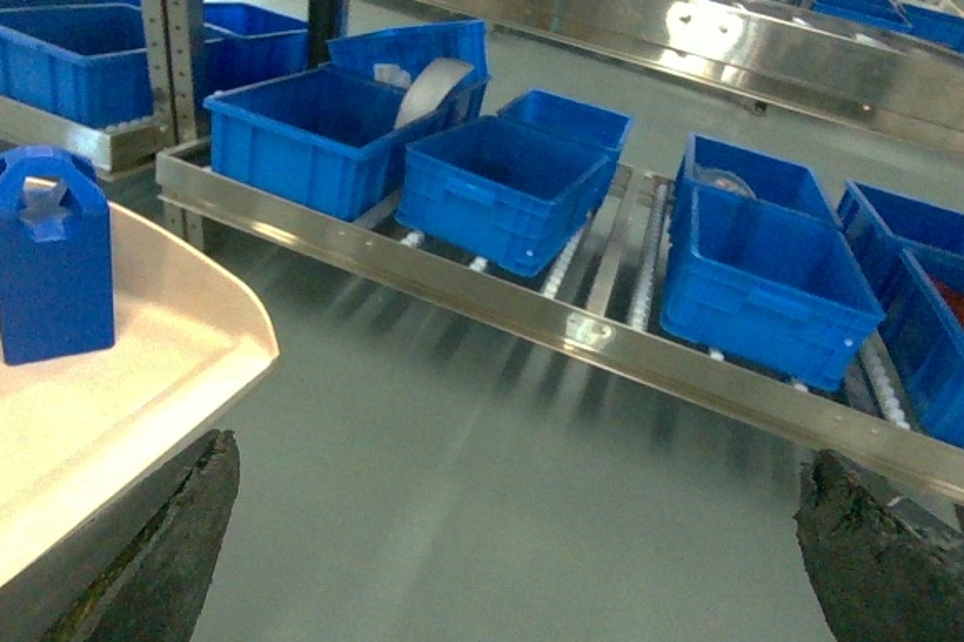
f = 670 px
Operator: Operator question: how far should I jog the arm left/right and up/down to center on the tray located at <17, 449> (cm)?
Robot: Left: 17.9 cm / down: 12.3 cm.
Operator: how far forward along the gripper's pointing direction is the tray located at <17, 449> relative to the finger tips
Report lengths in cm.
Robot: About 10.8 cm.
